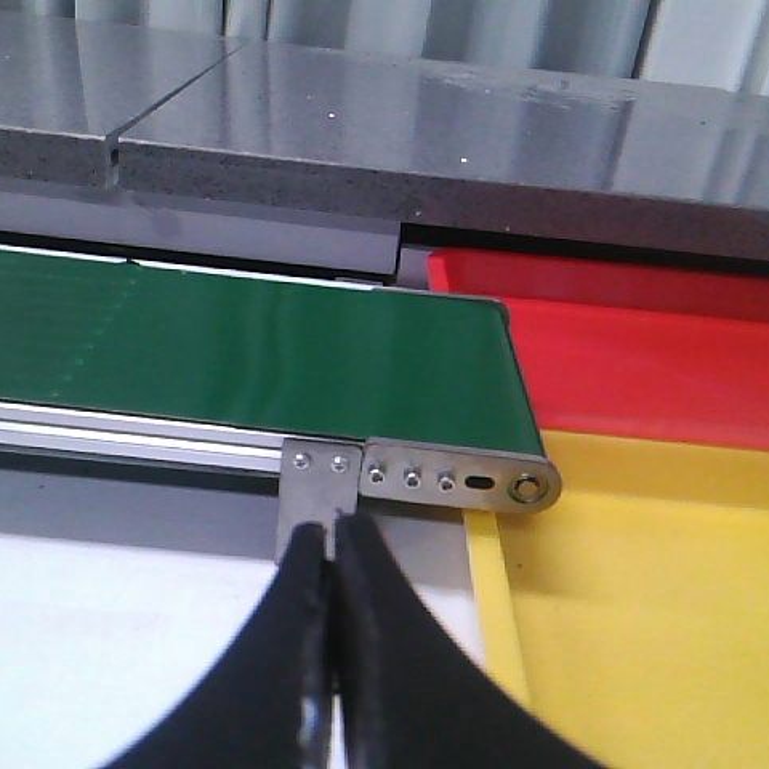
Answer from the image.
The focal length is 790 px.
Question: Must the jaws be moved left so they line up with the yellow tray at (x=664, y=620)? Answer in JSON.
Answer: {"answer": false}

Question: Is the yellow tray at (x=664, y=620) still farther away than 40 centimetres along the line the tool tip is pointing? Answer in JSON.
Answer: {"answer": false}

